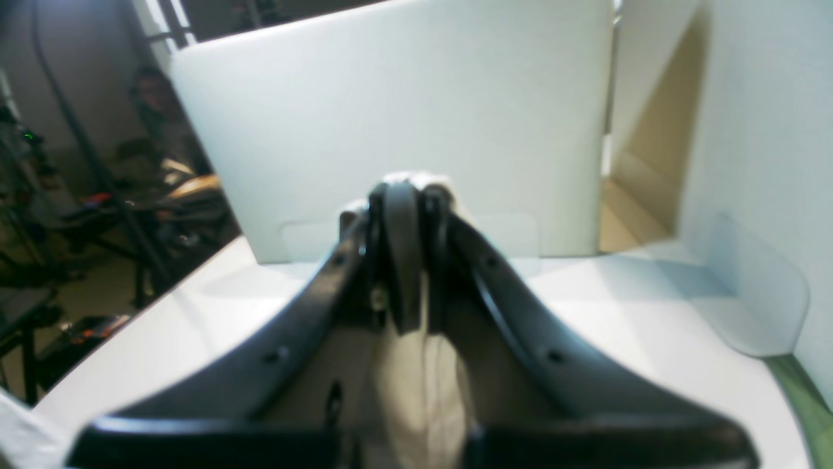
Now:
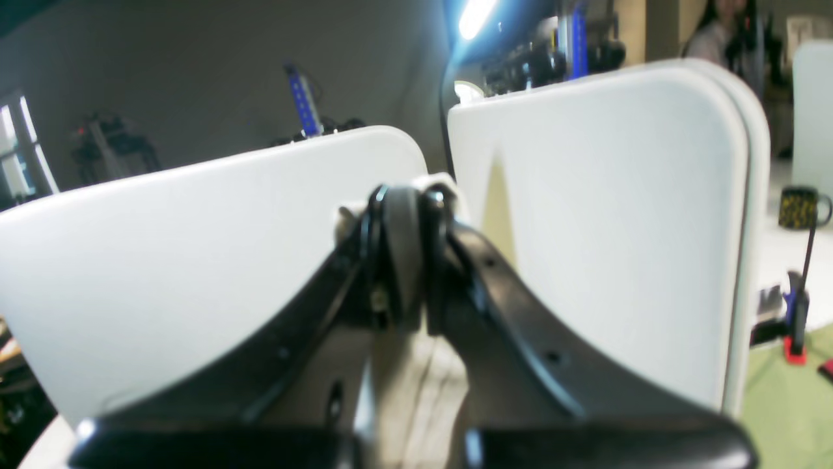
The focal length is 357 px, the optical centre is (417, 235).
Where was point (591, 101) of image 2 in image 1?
out of view
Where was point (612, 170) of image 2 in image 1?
out of view
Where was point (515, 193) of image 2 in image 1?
[714, 61]
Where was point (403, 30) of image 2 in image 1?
out of view
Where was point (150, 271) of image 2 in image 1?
[328, 112]
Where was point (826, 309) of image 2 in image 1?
out of view
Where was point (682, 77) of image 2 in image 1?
out of view
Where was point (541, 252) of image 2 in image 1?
[734, 130]
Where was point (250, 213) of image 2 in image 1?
[423, 60]
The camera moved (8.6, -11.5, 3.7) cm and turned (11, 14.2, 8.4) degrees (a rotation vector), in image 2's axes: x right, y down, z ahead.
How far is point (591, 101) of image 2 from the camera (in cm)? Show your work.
Match in image 1: out of view, so can't triangulate
Depth ≈ 34.4 cm
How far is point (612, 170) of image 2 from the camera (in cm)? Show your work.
Match in image 1: out of view, so can't triangulate
Depth ≈ 33.7 cm
